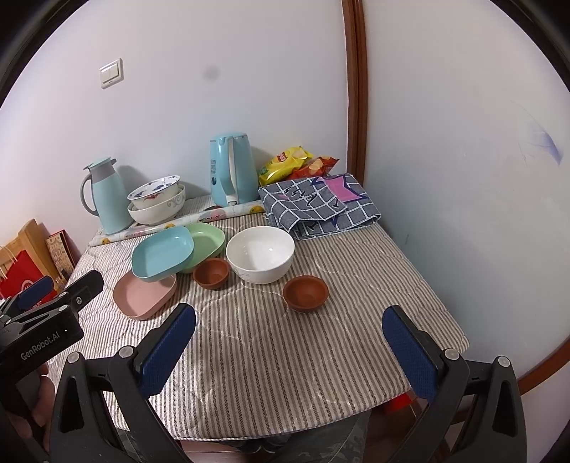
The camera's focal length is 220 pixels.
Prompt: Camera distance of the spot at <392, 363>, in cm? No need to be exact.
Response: About 25cm

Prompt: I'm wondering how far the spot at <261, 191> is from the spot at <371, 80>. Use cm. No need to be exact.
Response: About 52cm

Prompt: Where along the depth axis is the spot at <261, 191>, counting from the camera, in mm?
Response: About 562mm

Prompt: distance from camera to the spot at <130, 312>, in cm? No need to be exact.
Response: About 33cm

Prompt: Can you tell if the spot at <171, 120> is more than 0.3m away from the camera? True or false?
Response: True

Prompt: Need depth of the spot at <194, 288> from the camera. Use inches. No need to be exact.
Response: About 15in

